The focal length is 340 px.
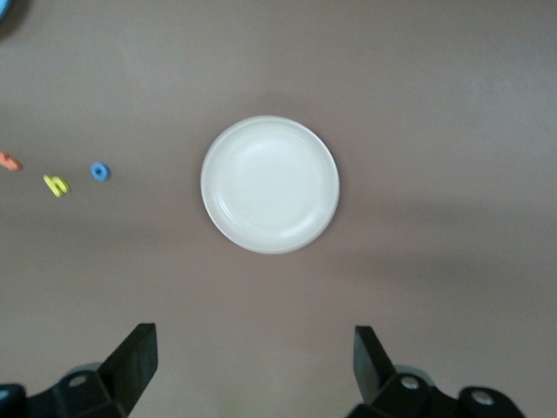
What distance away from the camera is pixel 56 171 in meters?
0.529

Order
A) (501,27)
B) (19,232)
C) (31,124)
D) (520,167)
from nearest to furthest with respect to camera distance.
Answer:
(501,27)
(520,167)
(31,124)
(19,232)

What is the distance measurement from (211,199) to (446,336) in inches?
17.38

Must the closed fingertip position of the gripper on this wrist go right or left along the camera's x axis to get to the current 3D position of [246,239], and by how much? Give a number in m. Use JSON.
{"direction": "left", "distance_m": 0.041}

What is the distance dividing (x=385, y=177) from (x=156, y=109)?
352 mm

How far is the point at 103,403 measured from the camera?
9.4 centimetres

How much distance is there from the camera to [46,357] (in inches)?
24.39

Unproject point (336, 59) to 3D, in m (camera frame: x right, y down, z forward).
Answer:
(0.077, -0.207, 0.461)

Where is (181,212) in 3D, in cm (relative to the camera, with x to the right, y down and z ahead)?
(-15.7, 0.3, 53.2)

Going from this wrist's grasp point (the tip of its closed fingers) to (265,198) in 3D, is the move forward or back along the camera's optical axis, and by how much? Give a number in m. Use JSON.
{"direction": "forward", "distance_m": 0.348}

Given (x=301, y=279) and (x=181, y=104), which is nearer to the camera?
(x=181, y=104)

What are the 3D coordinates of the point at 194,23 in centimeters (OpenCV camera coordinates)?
(-11.9, -25.8, 46.2)

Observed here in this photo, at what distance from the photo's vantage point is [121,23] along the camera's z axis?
468 millimetres

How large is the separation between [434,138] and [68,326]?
689 mm

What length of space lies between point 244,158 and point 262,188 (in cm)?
5.3

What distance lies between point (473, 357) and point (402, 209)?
28.8 cm

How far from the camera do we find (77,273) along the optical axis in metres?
0.572

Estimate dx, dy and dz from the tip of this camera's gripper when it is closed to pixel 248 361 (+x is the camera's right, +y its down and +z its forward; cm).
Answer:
(-4.6, 20.7, 42.7)

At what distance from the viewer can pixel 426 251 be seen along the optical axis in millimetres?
519

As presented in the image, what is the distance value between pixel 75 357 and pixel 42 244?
0.727 feet

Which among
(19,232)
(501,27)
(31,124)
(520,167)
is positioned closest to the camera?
(501,27)

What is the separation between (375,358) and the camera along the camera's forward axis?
11.9 cm

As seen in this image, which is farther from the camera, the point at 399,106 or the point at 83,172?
the point at 83,172

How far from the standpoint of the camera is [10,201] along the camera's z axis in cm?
54.8

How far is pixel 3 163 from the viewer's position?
52.4 centimetres

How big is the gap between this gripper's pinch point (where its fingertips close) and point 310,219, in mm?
353

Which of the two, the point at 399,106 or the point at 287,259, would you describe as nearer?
the point at 399,106
